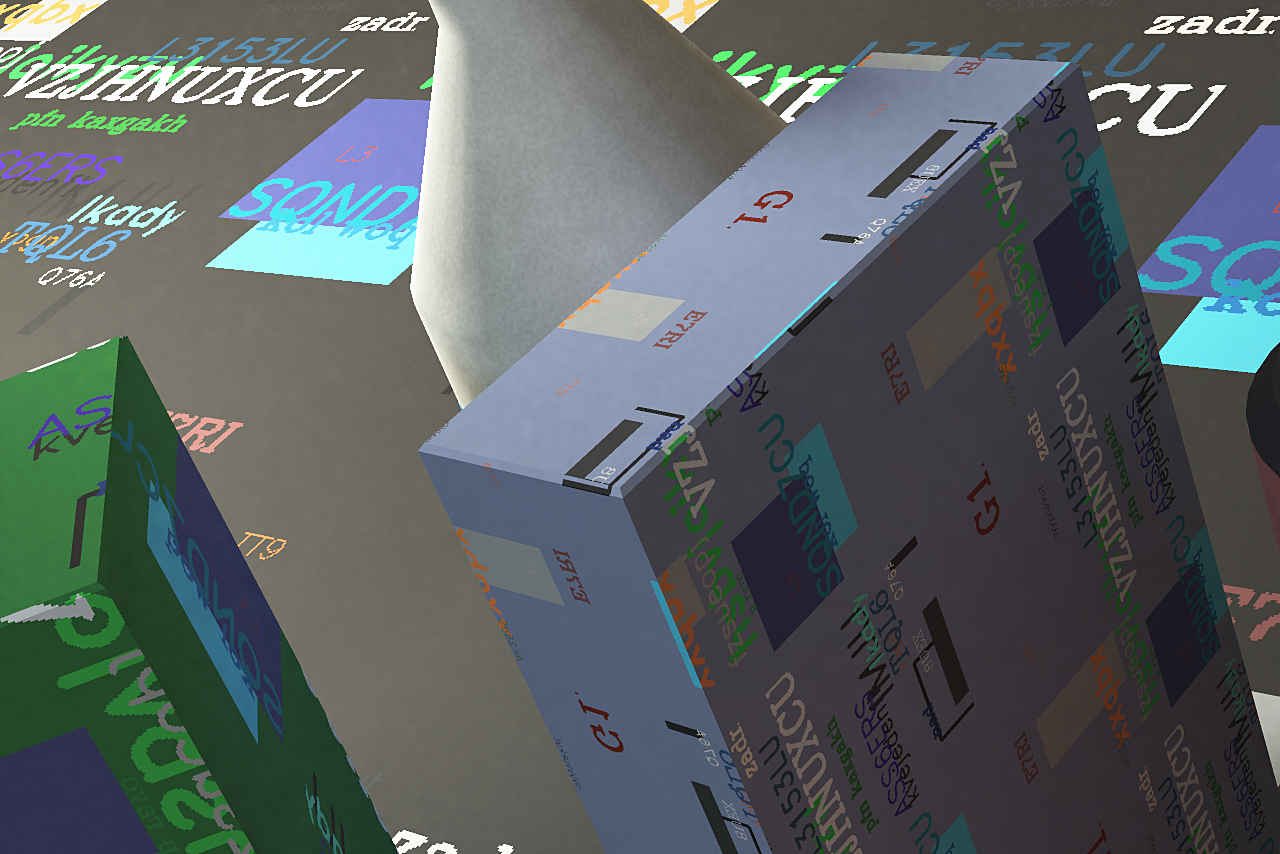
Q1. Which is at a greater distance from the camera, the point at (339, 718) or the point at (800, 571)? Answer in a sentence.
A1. Between the point at (339, 718) and the point at (800, 571), the object deeper in the scene is the point at (339, 718).

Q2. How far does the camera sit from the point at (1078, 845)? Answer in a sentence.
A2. The photo places the point at (1078, 845) at a depth of 35.7 cm.

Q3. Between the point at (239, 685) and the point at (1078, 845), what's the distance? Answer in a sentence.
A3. A straight line from the point at (239, 685) to the point at (1078, 845) would be 12.1 cm long.

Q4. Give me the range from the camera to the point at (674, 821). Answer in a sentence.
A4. The point at (674, 821) appears at a camera distance of 32.0 cm.

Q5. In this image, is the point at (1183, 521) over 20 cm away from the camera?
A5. Yes.

